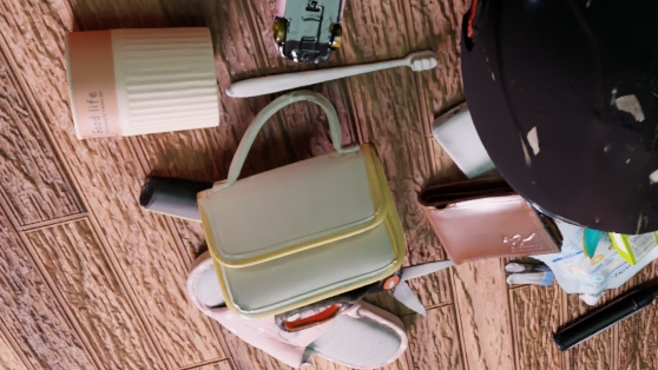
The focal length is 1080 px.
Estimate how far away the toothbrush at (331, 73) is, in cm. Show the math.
Edges: (224, 90), (437, 59)
Real size across the line of sight ≈ 18.3 cm
Size in the image = √((437 - 224)² + (90 - 59)²) = 215 px
Distance = focal length · real size / size in the image = 1080 · 18.3 / 215 = 91.9 cm
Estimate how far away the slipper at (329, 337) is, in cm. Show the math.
Edges: (186, 285), (403, 354)
Real size across the line of sight ≈ 23.3 cm
Size in the image = √((403 - 186)² + (354 - 285)²) = 228 px
Distance = focal length · real size / size in the image = 1080 · 23.3 / 228 = 110.4 cm
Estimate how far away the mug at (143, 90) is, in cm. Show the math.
Edges: (67, 83), (217, 83)
Real size across the line of sight ≈ 11.9 cm
Size in the image = 217 - 67 = 150 px
Distance = focal length · real size / size in the image = 1080 · 11.9 / 150 = 85.7 cm
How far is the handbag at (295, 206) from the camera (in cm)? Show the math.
Edges: (276, 97), (343, 294)
Real size across the line of sight ≈ 17.9 cm
Size in the image = √((343 - 276)² + (294 - 97)²) = 208 px
Distance = focal length · real size / size in the image = 1080 · 17.9 / 208 = 92.9 cm
